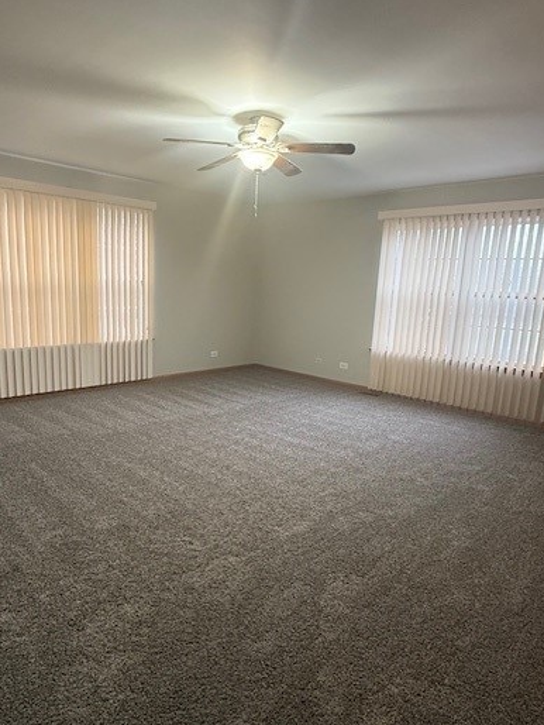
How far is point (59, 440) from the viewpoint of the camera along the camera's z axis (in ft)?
12.4

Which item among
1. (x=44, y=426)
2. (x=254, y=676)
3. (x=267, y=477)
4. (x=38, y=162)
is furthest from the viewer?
(x=38, y=162)

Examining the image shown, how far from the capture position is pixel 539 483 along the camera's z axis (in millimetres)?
3552

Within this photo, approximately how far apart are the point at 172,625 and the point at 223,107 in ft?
10.3

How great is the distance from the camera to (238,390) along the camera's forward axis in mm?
5989

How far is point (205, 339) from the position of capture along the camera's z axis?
696 cm

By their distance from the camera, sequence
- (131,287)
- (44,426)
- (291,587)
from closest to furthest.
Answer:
(291,587), (44,426), (131,287)

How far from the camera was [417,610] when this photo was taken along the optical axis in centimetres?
207

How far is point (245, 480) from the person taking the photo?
3.26 m

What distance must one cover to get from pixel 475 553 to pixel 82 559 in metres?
2.07

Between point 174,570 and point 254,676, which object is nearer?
point 254,676

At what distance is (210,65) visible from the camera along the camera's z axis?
2615mm

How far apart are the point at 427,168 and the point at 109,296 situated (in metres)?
3.81

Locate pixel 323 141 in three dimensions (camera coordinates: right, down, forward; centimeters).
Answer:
(42, -182, 393)

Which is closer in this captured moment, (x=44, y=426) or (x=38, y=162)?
(x=44, y=426)

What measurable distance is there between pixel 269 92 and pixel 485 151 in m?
2.12

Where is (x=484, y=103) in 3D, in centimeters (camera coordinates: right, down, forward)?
(132, -161, 303)

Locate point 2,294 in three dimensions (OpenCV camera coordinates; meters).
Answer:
(-2.81, -0.71, 4.71)

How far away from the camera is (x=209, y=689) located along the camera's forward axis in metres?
1.57

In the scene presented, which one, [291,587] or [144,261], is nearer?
[291,587]

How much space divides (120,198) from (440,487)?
15.4ft

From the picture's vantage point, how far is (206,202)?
21.6 feet

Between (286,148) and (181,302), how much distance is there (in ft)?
11.4
